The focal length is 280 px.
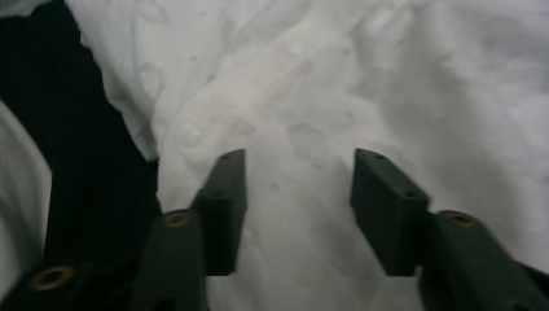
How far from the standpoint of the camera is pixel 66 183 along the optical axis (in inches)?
8.20

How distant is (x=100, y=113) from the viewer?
223 mm

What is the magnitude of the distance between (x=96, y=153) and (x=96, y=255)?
0.250 feet

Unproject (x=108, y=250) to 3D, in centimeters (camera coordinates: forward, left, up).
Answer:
(19.7, 11.7, -6.7)

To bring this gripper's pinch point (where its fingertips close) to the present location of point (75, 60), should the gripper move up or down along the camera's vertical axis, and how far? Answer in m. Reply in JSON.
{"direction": "up", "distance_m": 0.086}

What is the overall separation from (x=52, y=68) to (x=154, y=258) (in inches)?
9.54

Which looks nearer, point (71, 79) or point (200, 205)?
point (200, 205)

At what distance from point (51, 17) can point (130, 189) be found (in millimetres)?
171

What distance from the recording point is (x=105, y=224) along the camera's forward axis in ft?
0.67

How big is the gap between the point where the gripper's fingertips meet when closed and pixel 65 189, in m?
0.19

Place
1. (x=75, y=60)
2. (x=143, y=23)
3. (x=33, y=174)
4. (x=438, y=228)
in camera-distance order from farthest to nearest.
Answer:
1. (x=75, y=60)
2. (x=33, y=174)
3. (x=143, y=23)
4. (x=438, y=228)

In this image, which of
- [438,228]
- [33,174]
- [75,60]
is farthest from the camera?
[75,60]

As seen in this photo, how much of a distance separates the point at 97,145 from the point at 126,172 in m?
0.03

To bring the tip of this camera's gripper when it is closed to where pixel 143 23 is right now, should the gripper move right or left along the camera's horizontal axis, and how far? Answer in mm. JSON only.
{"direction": "left", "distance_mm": 83}

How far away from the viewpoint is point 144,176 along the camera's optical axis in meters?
0.21

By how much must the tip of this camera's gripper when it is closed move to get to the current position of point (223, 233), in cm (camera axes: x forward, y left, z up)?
(-3.9, 2.2, -1.2)

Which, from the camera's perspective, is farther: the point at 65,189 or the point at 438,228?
the point at 65,189

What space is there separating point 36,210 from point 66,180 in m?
0.03

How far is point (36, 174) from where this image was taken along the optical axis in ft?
0.67

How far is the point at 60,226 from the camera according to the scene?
0.20 meters

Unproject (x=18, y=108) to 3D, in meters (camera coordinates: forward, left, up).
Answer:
(0.210, 0.191, 0.036)

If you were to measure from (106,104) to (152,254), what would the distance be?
211 millimetres

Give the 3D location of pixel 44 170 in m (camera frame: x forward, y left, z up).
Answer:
(0.208, 0.171, -0.011)

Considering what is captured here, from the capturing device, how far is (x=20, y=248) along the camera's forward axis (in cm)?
17.5

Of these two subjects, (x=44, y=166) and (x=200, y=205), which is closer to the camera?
(x=200, y=205)

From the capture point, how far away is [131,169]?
221 millimetres

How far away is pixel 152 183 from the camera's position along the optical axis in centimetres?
21.2
